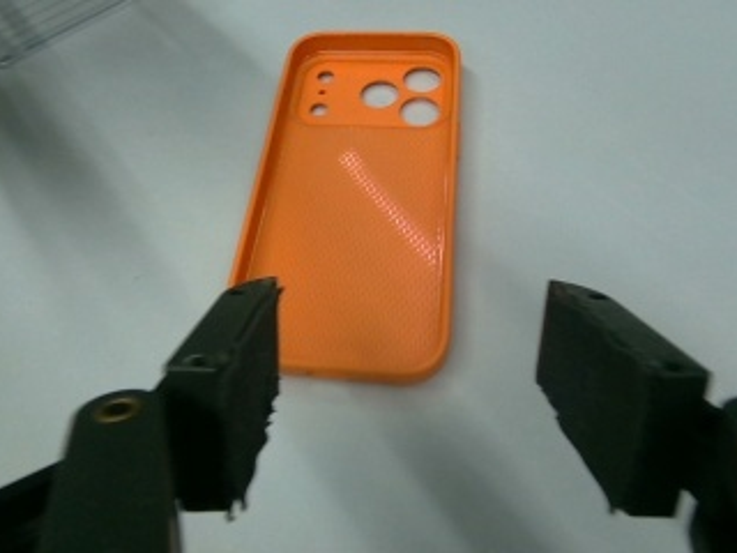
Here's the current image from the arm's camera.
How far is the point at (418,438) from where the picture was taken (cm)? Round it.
15cm
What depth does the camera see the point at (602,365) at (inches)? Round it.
3in
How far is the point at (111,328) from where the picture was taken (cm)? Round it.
18cm
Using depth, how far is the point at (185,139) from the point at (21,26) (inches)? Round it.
5in
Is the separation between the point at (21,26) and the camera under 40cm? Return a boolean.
true
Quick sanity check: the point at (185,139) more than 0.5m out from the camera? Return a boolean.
false
